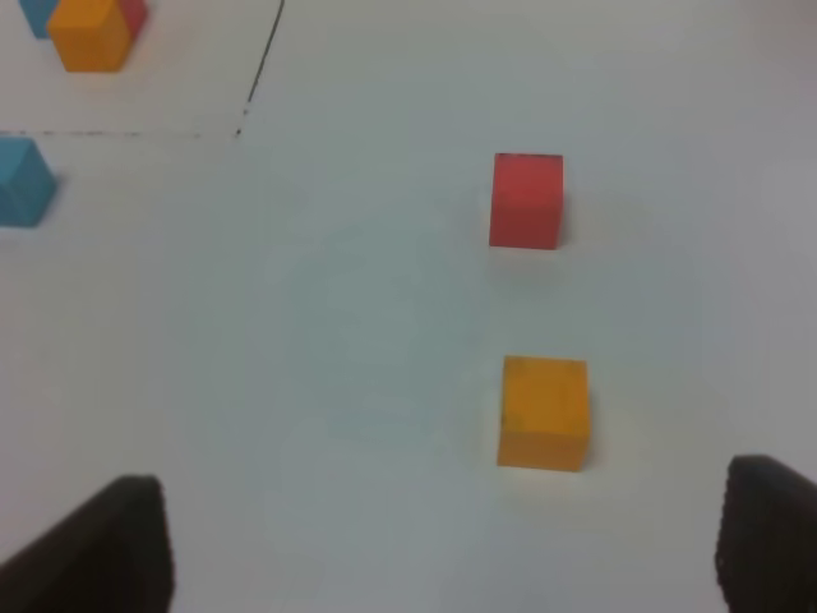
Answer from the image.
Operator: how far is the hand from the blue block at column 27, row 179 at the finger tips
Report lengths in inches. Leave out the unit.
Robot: 17.4
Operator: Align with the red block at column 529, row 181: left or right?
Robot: right
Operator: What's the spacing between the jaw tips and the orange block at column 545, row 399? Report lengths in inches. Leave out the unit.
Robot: 9.8
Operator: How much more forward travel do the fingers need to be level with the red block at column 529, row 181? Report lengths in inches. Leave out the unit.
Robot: 13.3
